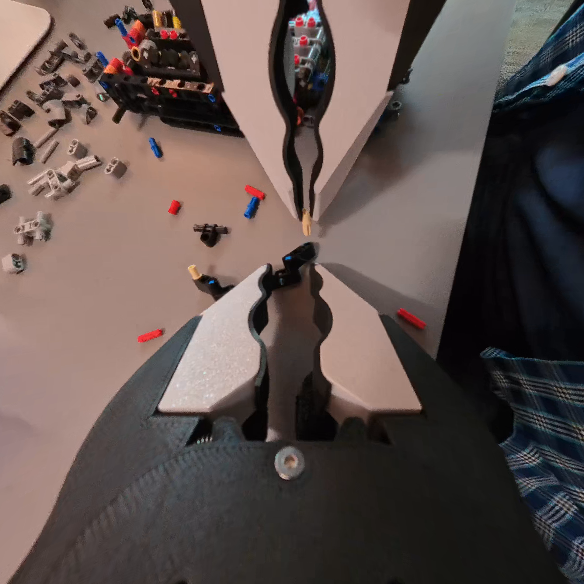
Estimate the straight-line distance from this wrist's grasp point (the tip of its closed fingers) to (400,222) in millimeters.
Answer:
73

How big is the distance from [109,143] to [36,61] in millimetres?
155

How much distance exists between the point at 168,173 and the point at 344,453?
21.5cm

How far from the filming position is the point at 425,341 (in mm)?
135

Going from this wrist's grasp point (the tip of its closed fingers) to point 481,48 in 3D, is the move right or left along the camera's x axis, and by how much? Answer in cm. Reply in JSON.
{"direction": "right", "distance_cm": 13.2}

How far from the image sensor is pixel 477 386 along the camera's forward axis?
0.173 metres

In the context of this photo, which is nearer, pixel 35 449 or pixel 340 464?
pixel 340 464

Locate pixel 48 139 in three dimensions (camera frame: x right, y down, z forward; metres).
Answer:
(-0.218, -0.137, 0.220)

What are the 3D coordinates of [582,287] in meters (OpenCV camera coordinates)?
(0.149, -0.002, 0.126)

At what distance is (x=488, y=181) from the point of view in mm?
186

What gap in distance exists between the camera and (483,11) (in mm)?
177

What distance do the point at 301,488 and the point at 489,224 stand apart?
0.711 ft

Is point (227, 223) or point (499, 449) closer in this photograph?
point (499, 449)

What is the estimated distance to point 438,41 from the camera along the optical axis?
17.8 cm

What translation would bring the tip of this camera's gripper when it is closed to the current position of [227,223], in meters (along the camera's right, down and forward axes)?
(-0.046, -0.033, 0.020)

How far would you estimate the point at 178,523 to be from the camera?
42 millimetres

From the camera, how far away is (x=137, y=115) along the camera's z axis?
20.9cm

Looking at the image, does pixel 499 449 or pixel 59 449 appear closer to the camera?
pixel 499 449

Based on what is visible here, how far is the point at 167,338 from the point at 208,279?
0.048 metres

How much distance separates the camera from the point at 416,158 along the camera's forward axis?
0.161m

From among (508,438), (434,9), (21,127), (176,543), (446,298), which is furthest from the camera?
(21,127)

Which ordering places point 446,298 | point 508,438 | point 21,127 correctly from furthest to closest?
point 21,127, point 508,438, point 446,298

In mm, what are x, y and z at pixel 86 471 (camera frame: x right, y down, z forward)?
(-43, 38, 51)

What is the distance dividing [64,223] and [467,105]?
1.009 ft

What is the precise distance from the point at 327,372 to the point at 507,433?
0.593 feet

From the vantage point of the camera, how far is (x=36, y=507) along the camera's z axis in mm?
147

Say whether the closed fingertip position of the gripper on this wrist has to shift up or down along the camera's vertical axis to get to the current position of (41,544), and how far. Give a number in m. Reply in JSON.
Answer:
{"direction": "down", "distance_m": 0.059}
